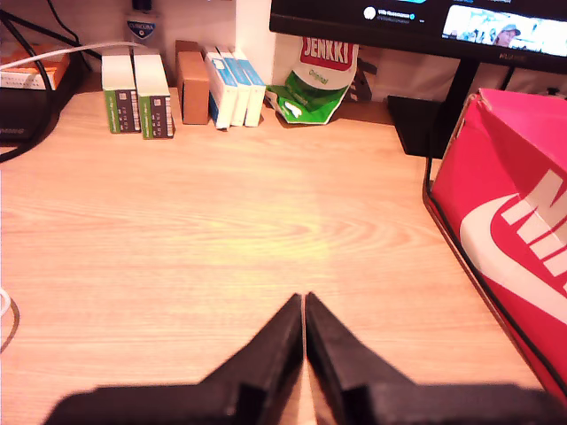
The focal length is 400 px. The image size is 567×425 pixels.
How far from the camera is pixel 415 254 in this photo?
0.345 metres

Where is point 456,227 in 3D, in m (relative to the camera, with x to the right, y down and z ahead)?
(0.146, 0.006, 0.359)

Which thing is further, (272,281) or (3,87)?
(3,87)

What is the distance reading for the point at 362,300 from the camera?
297 mm

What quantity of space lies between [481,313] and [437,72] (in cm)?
44.7

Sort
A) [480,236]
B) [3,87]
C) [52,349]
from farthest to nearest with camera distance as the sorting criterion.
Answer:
[3,87], [480,236], [52,349]

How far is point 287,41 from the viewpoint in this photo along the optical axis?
57.0cm

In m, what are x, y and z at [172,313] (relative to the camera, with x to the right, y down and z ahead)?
(-0.081, 0.062, 0.267)

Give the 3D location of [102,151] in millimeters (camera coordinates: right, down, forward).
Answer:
(-197, -71, 414)

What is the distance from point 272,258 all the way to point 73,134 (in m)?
0.278

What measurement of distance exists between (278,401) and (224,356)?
17.3 centimetres

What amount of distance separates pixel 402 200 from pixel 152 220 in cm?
24.2

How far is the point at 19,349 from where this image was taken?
23.4 centimetres

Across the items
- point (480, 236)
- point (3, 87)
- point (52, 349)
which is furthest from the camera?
point (3, 87)

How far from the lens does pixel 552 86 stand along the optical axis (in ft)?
2.104

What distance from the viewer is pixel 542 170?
0.274 meters

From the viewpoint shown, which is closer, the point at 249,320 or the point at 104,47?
the point at 249,320

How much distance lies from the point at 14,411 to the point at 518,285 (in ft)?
1.043

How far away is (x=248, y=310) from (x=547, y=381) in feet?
0.649

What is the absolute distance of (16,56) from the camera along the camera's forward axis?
488 mm

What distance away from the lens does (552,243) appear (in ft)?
0.867

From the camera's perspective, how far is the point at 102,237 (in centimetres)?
31.5

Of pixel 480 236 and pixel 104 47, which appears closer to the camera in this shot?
pixel 480 236
